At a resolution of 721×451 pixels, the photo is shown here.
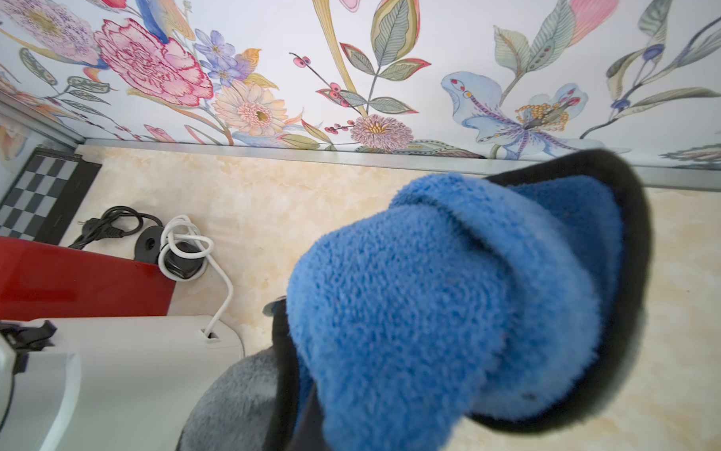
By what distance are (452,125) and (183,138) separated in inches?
19.20

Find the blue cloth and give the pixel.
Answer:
[452,292]

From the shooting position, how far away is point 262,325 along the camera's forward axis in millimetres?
363

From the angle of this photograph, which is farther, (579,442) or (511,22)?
(579,442)

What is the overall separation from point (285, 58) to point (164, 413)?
0.340 metres

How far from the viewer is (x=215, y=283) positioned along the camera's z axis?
0.397 metres

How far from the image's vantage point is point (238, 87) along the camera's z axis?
335mm

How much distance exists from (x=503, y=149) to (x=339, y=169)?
22.8 cm

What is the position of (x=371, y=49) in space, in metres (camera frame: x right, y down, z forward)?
(0.010, -0.160, 0.252)

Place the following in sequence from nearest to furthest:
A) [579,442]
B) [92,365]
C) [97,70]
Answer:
[92,365], [579,442], [97,70]

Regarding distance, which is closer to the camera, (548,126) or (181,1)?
(181,1)

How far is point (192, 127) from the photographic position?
454 millimetres

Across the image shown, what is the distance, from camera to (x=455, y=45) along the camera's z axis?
0.766ft

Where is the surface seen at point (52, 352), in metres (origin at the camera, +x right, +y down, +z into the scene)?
(-0.202, 0.077, 0.171)

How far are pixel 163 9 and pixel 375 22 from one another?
0.215 m

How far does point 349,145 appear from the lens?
41.0 centimetres

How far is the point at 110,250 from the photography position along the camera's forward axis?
0.456 metres

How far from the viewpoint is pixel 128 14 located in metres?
0.262
